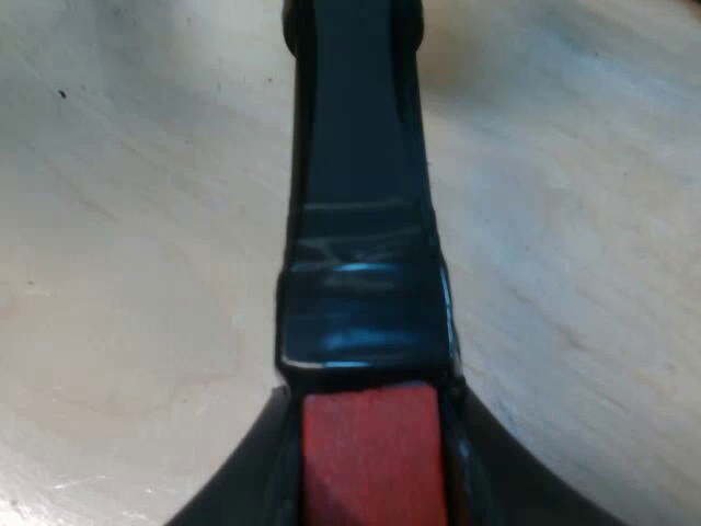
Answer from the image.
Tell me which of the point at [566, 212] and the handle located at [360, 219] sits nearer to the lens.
The handle located at [360, 219].
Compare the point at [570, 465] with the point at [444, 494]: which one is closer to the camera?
The point at [444, 494].
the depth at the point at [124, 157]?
About 23.3 centimeters.
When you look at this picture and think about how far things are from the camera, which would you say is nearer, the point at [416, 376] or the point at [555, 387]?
The point at [416, 376].
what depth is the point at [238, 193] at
About 22.7 centimeters.
